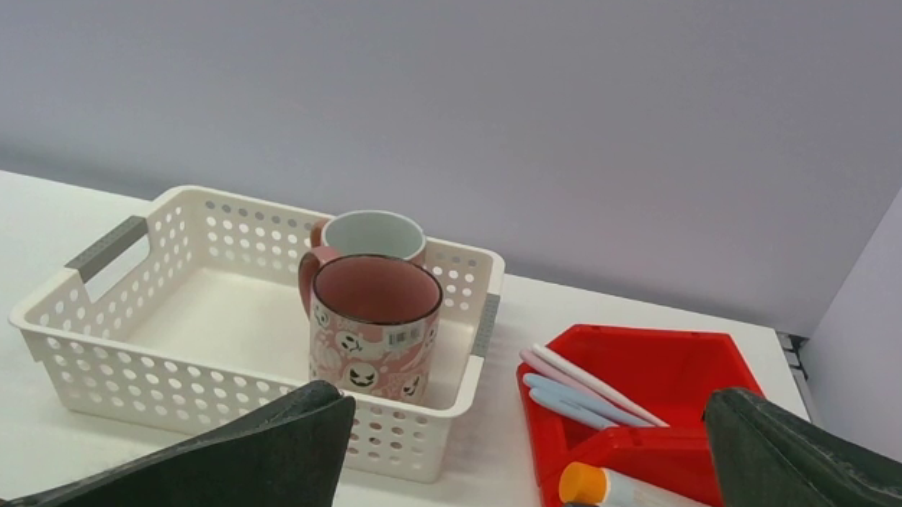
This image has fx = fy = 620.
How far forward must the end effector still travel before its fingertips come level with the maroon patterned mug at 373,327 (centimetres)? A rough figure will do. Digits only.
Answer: 16
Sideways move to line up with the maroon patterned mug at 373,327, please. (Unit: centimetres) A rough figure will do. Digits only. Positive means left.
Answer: 10
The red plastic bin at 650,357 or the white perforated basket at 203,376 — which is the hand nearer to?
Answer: white perforated basket
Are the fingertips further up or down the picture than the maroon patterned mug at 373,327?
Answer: down
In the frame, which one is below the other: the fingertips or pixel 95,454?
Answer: pixel 95,454
